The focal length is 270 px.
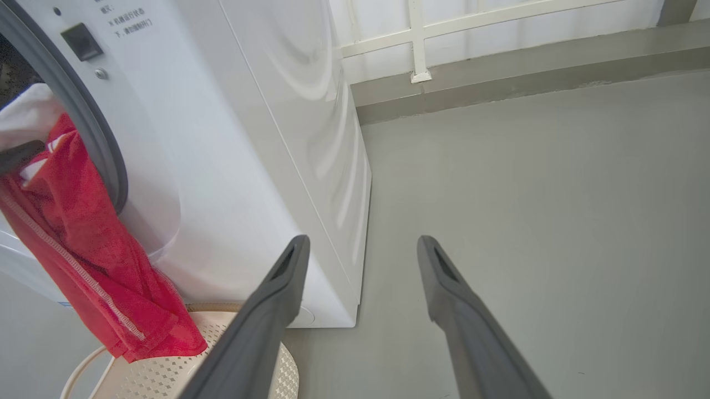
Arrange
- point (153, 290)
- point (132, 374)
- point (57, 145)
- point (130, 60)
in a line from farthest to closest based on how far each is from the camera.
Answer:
point (132, 374), point (153, 290), point (57, 145), point (130, 60)

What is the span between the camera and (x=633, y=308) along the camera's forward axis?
359 millimetres

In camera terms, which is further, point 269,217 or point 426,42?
point 426,42

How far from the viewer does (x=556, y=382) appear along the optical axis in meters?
0.328

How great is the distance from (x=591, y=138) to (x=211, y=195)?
30.59 inches

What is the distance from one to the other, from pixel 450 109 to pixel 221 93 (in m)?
0.813

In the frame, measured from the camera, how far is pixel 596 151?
0.577m

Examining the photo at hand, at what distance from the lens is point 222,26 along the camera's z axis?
0.601 feet

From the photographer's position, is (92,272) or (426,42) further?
(426,42)

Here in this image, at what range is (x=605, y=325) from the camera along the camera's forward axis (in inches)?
14.00

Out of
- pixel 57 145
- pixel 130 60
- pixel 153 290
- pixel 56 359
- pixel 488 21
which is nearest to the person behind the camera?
pixel 130 60

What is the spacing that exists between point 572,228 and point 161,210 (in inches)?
24.35

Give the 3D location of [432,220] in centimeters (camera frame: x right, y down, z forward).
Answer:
(16.4, 4.5, 56.6)

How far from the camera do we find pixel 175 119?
19.6 cm

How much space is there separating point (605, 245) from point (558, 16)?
82.8 centimetres

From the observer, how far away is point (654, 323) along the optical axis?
13.35 inches

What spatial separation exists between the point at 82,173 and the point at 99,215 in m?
0.044

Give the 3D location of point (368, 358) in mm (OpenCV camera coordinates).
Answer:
(23, 241, 410)

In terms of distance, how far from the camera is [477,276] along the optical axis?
455mm

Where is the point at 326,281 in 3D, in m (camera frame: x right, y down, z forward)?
(-0.033, 0.101, 0.333)

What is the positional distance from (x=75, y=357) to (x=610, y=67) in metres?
1.514

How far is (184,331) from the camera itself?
326 mm

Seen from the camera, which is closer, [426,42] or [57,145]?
[57,145]
